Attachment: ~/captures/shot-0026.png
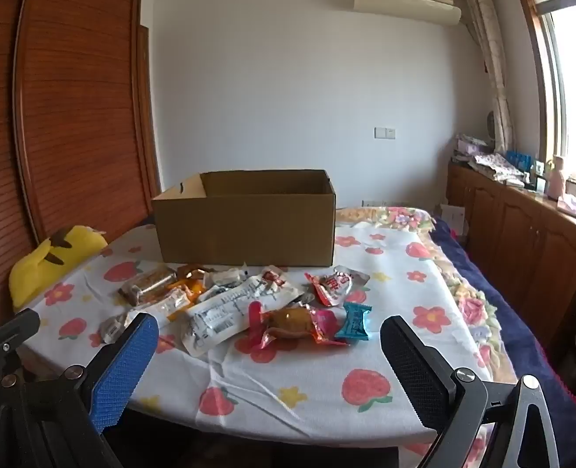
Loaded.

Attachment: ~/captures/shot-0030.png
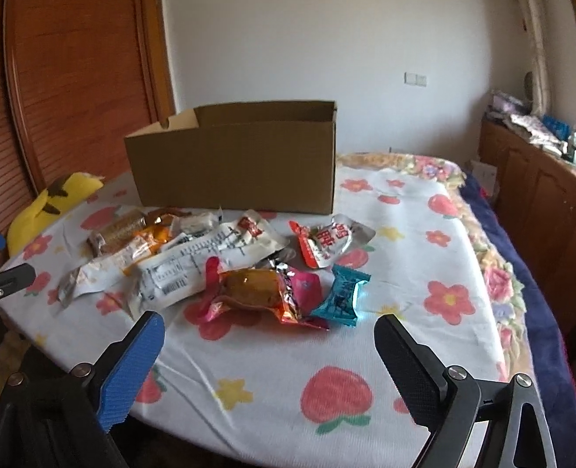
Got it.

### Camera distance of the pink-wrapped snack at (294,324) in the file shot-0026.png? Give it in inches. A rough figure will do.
11

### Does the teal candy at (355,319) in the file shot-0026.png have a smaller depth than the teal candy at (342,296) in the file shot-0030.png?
no

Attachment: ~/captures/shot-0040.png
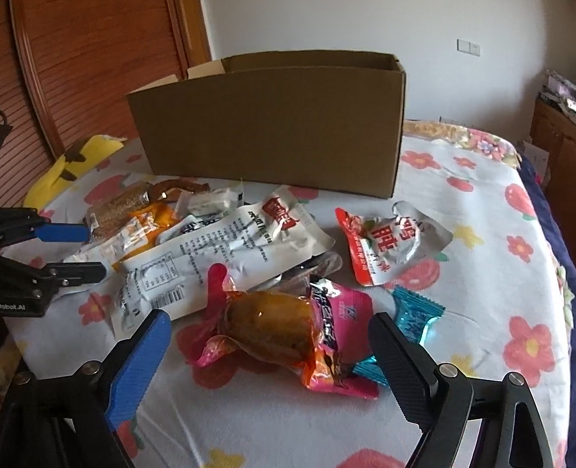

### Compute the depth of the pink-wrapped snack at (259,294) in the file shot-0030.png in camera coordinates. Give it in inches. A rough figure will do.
8

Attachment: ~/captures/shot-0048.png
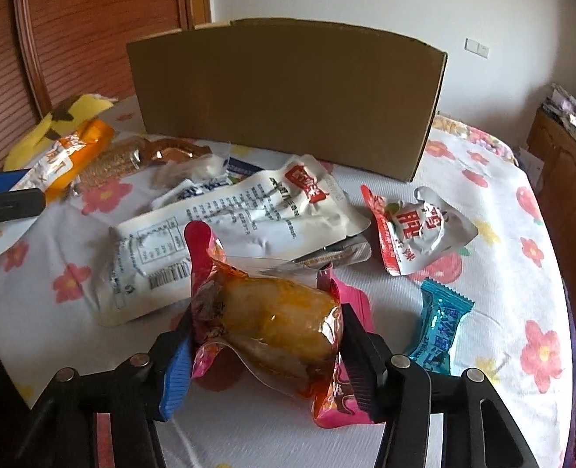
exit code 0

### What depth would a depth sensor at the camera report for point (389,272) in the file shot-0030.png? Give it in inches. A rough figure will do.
10

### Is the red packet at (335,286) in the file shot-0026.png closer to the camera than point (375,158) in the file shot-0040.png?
no

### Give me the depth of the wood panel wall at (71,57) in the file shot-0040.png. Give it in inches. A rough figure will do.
19

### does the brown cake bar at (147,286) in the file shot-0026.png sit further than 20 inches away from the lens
no

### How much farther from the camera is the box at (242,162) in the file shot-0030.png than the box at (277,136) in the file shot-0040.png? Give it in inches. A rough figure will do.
3

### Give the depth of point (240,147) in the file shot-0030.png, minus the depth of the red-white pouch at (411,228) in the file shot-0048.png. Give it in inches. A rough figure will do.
5

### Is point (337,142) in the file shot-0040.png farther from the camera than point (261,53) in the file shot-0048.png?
yes

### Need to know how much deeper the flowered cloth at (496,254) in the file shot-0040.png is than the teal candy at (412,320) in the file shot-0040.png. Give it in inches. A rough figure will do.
2

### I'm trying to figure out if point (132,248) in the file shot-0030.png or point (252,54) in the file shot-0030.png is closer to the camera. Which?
point (132,248) in the file shot-0030.png

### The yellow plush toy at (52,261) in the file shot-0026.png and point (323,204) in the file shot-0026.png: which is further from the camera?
yellow plush toy at (52,261) in the file shot-0026.png

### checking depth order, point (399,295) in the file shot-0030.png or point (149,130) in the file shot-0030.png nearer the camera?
point (399,295) in the file shot-0030.png

